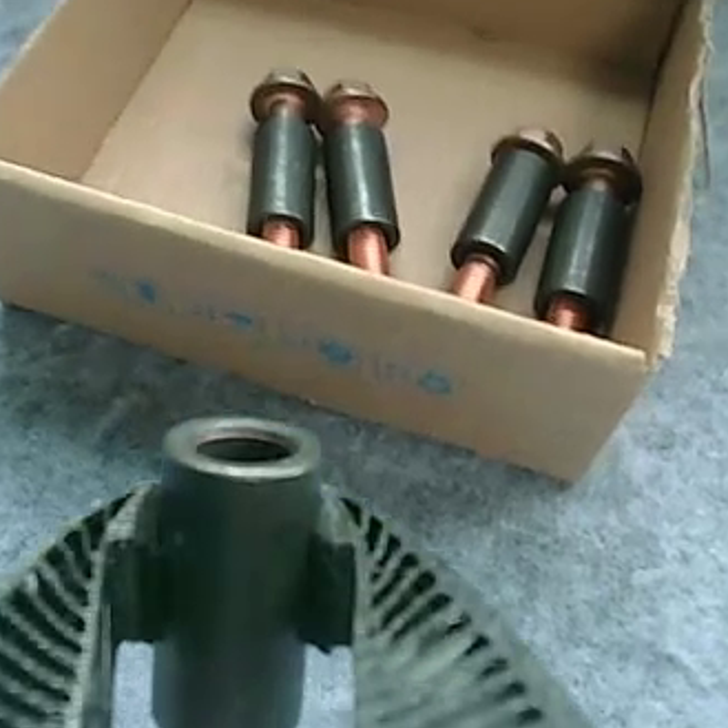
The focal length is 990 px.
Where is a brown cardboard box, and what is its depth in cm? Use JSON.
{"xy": [501, 1], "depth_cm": 30.6}
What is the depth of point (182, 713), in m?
0.116
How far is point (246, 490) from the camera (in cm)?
10.9
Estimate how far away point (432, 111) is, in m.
0.297
